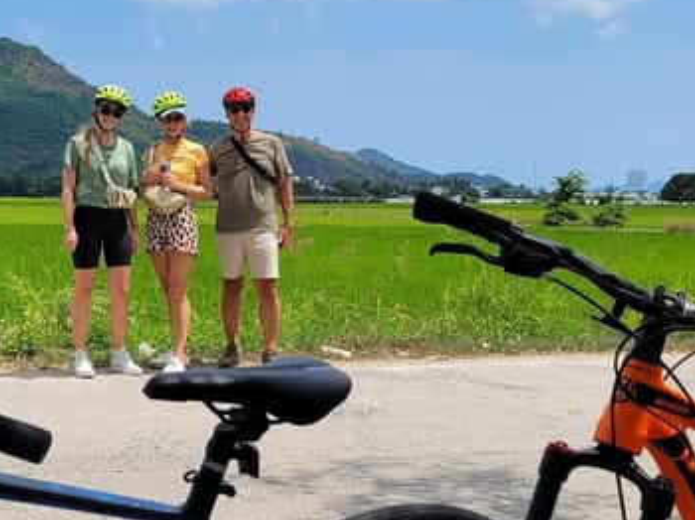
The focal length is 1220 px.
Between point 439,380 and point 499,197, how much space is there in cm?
4699

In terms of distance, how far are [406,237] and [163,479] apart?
1952 centimetres

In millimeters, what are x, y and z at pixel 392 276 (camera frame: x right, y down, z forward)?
(547, 214, 15545)

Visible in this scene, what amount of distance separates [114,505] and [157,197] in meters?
6.17

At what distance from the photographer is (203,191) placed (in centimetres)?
801

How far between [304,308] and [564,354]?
2518mm

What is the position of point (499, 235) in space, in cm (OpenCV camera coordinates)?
(24, -4, 201)

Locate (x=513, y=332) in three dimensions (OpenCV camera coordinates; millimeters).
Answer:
(1382, 610, 10488)

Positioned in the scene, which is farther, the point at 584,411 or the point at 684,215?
the point at 684,215

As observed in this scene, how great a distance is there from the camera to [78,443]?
5998 mm

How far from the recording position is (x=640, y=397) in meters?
2.12

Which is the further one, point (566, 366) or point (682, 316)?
point (566, 366)

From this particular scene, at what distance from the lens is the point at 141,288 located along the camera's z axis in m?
13.4

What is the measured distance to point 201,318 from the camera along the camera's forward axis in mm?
10672

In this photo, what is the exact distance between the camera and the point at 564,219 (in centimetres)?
3759

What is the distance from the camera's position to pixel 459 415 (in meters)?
7.10

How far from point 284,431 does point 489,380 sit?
7.56ft

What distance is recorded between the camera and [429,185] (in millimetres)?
2239

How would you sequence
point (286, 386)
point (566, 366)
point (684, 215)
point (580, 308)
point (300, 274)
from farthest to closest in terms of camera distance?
1. point (684, 215)
2. point (300, 274)
3. point (580, 308)
4. point (566, 366)
5. point (286, 386)

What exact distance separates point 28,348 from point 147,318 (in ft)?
7.35

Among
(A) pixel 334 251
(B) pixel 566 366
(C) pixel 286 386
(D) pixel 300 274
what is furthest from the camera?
(A) pixel 334 251

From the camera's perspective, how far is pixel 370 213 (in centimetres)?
4388

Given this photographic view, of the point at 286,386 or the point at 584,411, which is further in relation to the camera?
the point at 584,411
